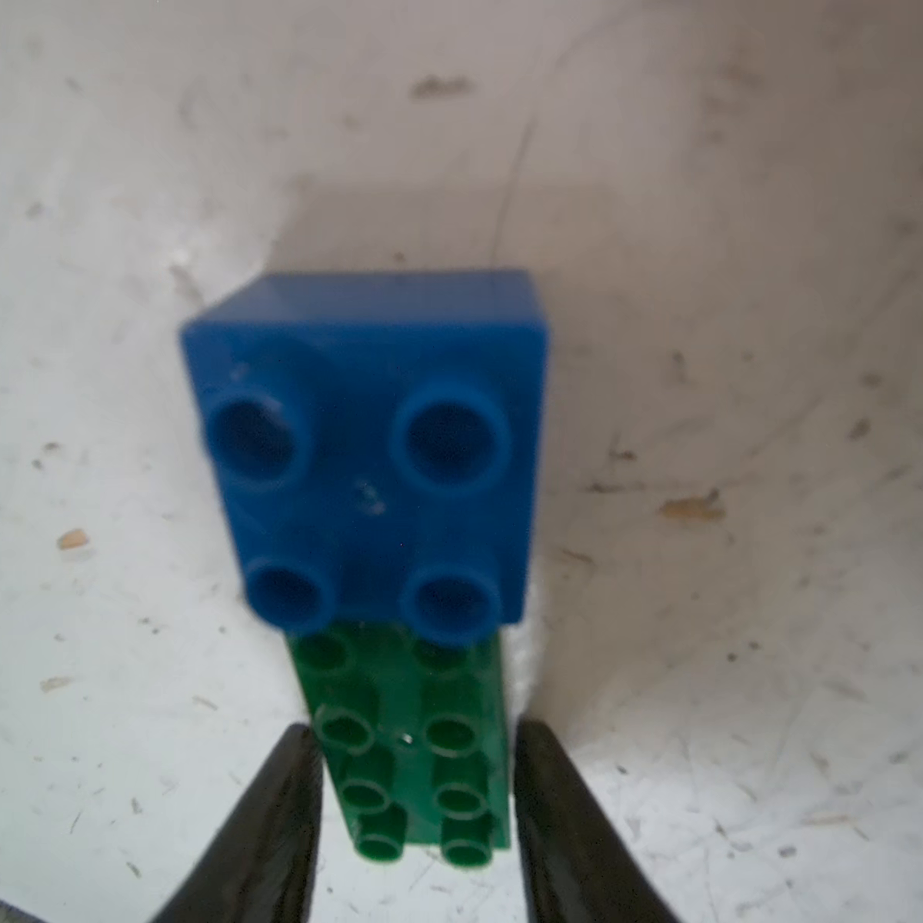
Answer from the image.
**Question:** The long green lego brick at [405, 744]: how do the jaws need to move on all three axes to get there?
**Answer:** Left 0.1 inches, up 0.6 inches, back 0.3 inches

